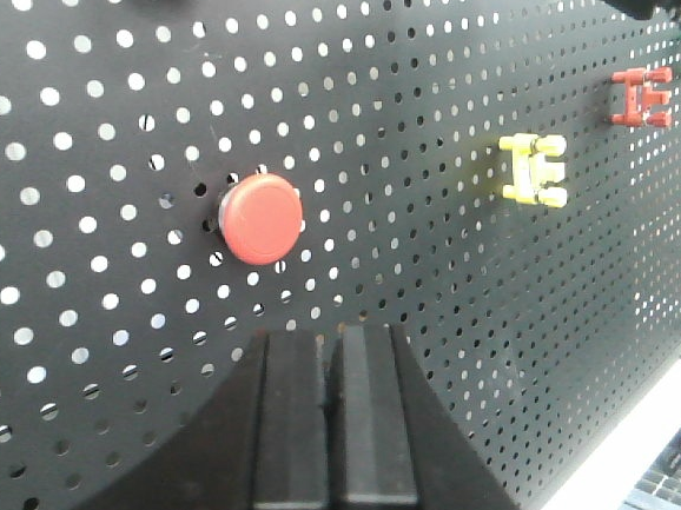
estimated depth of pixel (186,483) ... 7 centimeters
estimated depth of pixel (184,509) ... 6 centimeters
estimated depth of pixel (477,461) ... 8 centimeters
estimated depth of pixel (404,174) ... 32 centimeters
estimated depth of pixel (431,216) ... 34 centimeters
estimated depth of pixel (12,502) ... 22 centimeters
